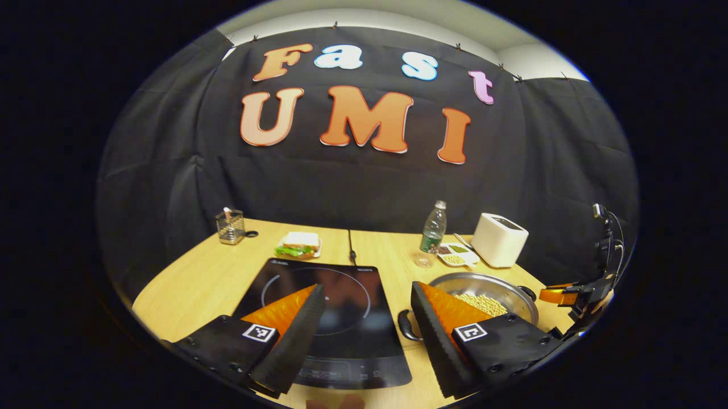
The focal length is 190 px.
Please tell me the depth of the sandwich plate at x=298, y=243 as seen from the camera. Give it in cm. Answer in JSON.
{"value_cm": 48.4}
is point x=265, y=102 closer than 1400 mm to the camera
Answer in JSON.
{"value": true}
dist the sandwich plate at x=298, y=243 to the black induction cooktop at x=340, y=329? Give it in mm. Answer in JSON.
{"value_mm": 315}
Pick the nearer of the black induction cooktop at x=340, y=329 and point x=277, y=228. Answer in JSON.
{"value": "black induction cooktop at x=340, y=329"}
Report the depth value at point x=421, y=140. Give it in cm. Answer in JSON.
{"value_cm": 69.6}
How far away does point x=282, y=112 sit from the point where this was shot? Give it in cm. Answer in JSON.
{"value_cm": 62.4}
